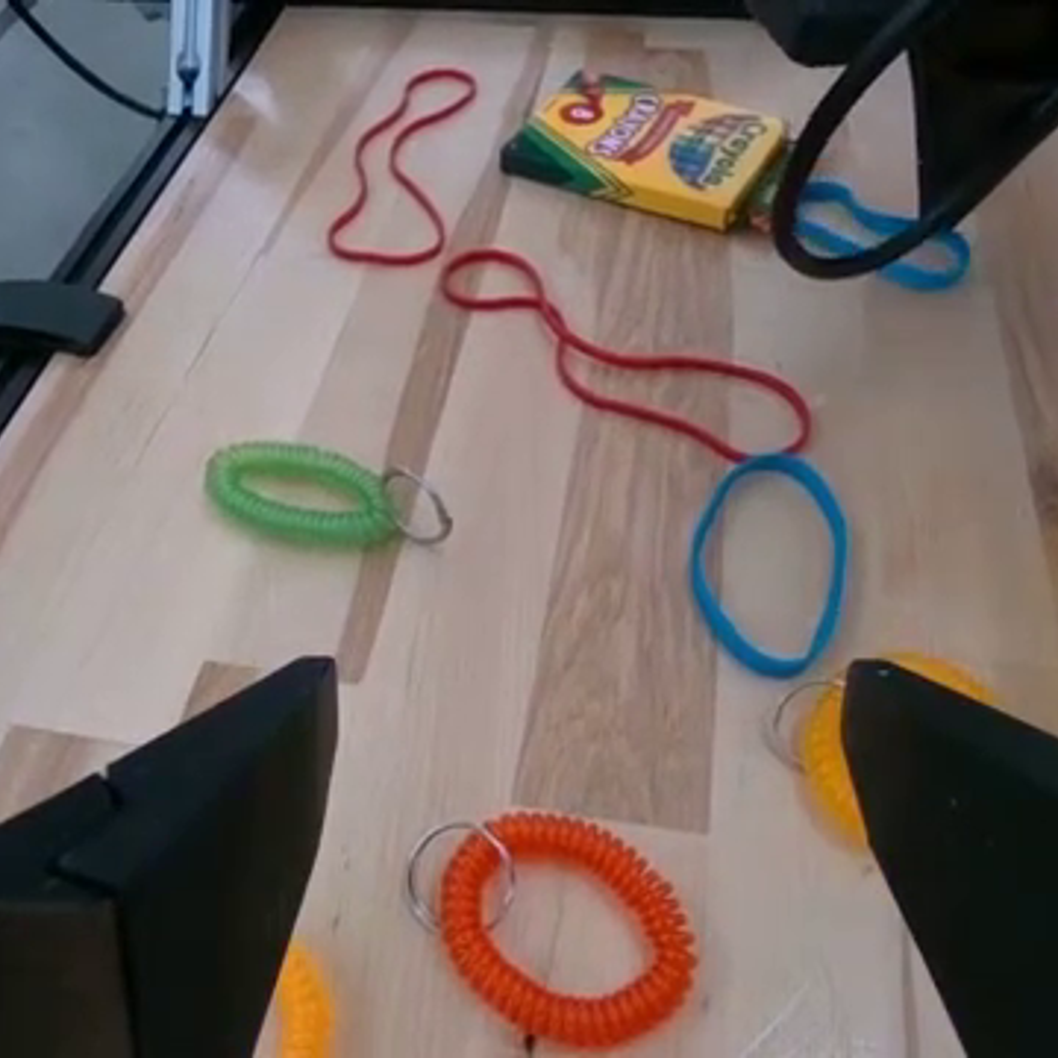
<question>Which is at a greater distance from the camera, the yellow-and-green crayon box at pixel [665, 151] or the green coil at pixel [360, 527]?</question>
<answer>The yellow-and-green crayon box</answer>
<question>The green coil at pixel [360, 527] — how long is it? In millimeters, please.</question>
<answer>About 55 mm</answer>
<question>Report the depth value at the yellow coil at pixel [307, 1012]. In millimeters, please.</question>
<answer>About 196 mm</answer>
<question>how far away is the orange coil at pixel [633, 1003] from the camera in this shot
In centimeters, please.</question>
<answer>About 19.4 cm</answer>
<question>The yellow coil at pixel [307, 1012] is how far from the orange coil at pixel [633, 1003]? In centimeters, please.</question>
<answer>About 6.7 cm</answer>
